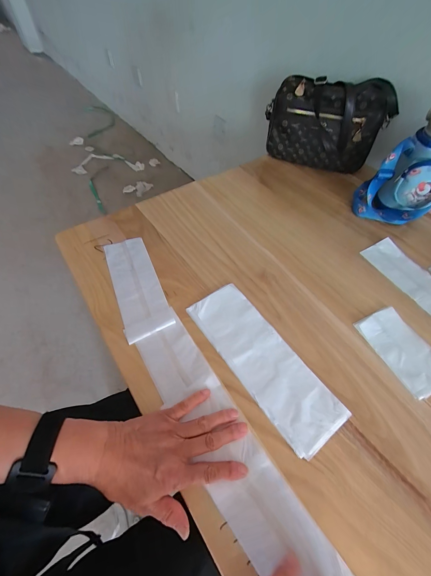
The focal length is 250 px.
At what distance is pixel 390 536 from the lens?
264mm

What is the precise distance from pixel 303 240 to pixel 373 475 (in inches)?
15.11

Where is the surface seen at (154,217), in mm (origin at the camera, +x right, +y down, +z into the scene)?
(-132, -154, 549)

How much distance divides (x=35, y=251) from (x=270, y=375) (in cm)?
124.5

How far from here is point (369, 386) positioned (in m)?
0.349

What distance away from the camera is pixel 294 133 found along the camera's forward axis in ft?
1.994

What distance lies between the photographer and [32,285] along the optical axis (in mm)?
1077

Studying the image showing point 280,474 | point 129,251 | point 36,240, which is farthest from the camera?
point 36,240

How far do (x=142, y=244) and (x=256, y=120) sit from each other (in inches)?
38.93

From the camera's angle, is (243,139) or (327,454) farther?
(243,139)

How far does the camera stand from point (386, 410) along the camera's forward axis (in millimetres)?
335

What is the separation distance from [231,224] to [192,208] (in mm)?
98

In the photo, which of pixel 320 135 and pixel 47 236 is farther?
pixel 47 236

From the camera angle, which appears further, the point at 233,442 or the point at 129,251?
the point at 129,251

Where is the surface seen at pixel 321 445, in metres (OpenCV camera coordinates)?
(0.129, 0.192, 0.307)

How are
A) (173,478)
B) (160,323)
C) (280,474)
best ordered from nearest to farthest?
(173,478)
(280,474)
(160,323)

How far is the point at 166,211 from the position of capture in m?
0.551

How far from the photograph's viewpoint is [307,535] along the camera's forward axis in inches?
10.31

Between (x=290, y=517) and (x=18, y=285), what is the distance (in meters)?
1.252

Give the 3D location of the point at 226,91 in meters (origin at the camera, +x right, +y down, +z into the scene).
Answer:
(0.043, -0.737, 0.945)

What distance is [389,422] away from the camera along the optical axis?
32.7 centimetres

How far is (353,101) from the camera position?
53.8cm

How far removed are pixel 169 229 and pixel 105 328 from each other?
0.240 m
